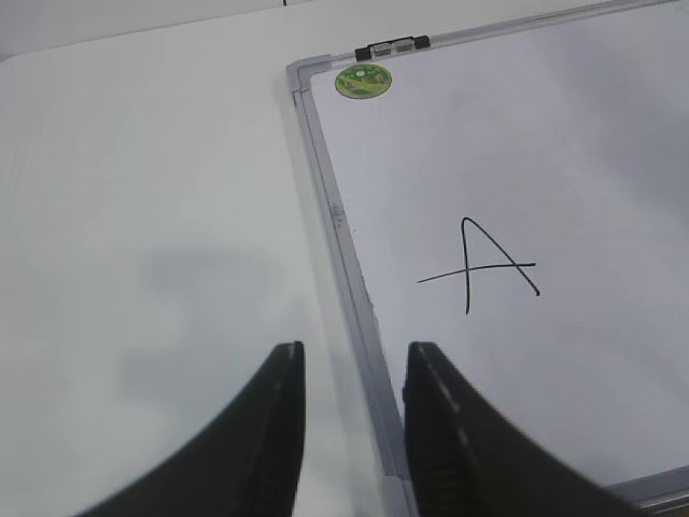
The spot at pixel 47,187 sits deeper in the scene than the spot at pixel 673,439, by 21 cm.
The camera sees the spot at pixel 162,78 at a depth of 64 cm.
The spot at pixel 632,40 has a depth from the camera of 58 cm.
